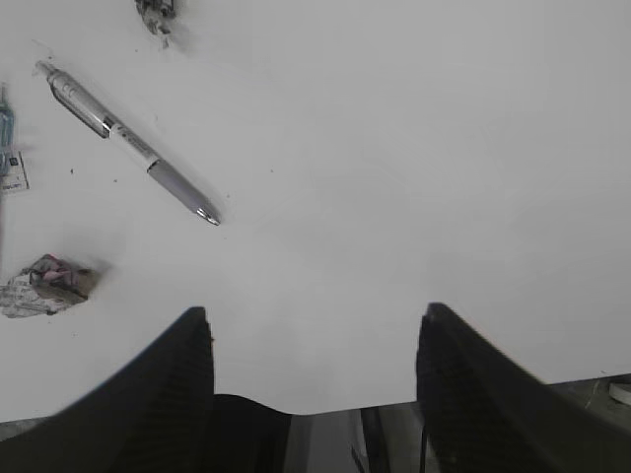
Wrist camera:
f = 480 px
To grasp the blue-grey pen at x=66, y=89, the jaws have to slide left.
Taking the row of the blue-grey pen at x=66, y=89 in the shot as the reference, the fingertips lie below it.
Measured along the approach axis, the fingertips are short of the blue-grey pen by 21 centimetres.
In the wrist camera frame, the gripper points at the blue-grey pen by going up.
